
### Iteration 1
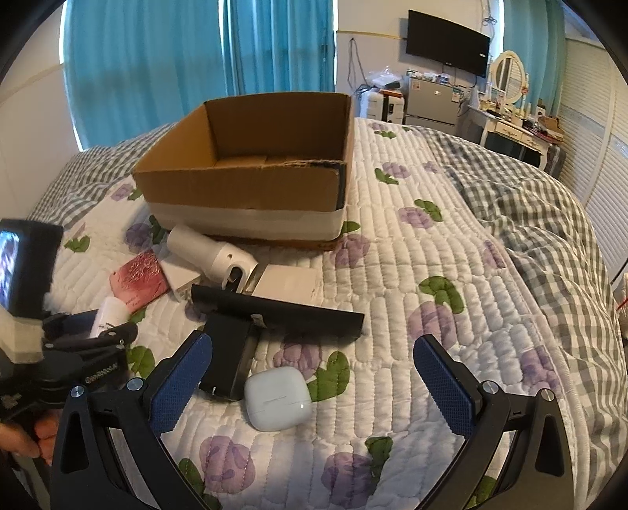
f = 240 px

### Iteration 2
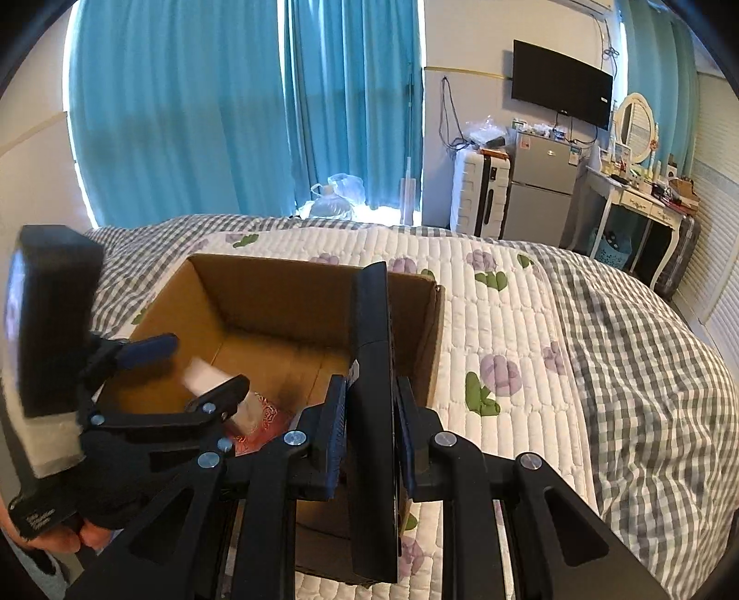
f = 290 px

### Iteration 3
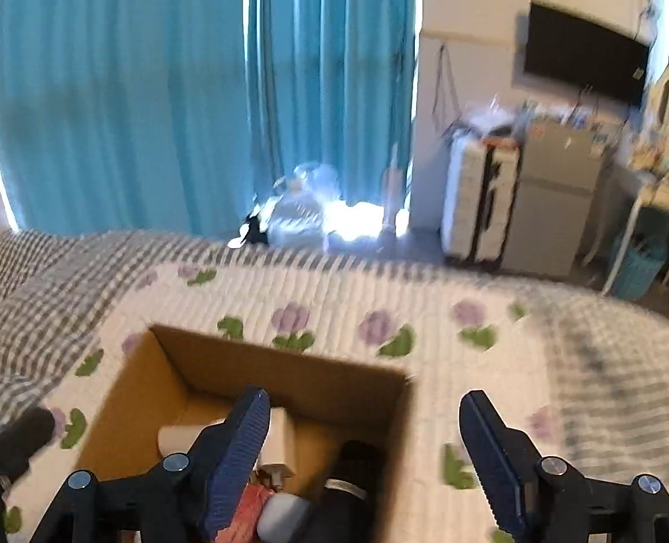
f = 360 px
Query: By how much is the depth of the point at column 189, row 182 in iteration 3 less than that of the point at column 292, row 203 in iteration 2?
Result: 19.3 inches
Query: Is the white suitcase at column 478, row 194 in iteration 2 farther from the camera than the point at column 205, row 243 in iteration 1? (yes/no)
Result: yes
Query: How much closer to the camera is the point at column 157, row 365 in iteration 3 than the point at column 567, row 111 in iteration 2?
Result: 33.5 inches
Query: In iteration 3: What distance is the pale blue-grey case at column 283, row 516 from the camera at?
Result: around 9.1 inches
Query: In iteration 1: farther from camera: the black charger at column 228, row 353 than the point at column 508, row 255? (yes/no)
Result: no
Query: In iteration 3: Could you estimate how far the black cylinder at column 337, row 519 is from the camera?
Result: around 7.7 inches
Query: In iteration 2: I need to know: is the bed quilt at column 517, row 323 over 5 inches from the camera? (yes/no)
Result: yes
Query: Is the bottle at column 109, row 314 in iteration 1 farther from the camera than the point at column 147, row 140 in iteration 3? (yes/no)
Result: no
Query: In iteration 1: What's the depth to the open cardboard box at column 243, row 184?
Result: around 7.3 inches
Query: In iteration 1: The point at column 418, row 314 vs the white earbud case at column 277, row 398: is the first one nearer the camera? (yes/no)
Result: no
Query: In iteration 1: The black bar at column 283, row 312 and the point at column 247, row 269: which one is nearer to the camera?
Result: the black bar at column 283, row 312
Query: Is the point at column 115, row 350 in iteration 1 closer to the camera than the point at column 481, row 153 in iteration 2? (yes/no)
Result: yes
